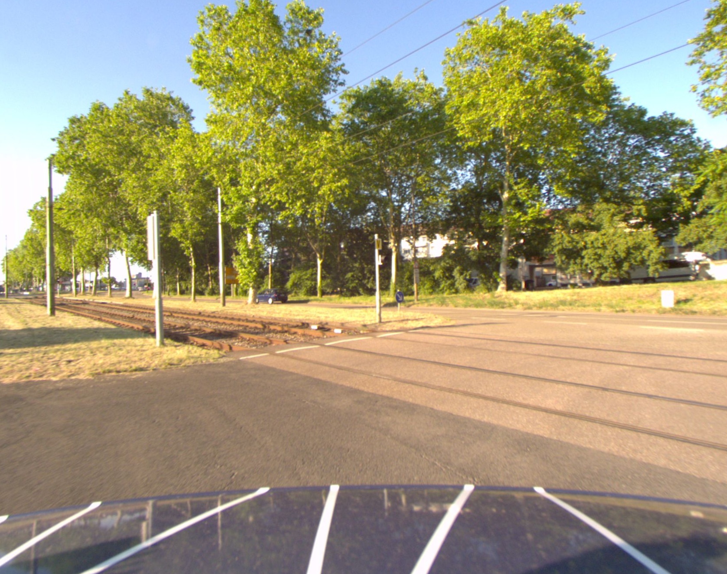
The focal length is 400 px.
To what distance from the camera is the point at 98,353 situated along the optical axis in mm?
8931

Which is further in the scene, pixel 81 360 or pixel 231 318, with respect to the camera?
pixel 231 318

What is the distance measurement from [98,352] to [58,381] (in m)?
2.55

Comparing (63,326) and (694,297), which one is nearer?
(63,326)

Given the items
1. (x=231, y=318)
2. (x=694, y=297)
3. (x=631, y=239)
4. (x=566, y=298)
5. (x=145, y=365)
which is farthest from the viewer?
(x=631, y=239)

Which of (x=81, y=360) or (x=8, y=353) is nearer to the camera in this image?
(x=81, y=360)

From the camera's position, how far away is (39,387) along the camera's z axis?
251 inches

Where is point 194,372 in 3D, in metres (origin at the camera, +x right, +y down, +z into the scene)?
(-3.25, 1.64, 7.37)

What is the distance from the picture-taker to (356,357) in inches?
350

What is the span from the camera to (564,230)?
32398 mm

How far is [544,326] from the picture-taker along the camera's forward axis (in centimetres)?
1499

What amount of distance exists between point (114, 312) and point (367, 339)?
22583 mm

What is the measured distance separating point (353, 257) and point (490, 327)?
134 ft

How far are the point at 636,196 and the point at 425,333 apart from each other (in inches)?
1289

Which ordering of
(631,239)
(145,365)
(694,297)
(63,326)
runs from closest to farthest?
(145,365)
(63,326)
(694,297)
(631,239)

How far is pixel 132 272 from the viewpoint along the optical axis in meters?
47.1

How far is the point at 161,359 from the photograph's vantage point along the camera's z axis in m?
8.49

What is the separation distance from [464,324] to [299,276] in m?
40.3

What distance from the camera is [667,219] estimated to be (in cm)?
4234

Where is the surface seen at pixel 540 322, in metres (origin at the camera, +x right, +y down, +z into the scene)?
(7.04, 1.44, 16.53)

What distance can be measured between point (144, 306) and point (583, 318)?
29874 mm

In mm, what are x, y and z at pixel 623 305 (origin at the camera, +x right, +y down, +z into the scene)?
(13745, 1004, 22287)

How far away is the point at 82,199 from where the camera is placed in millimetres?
35530
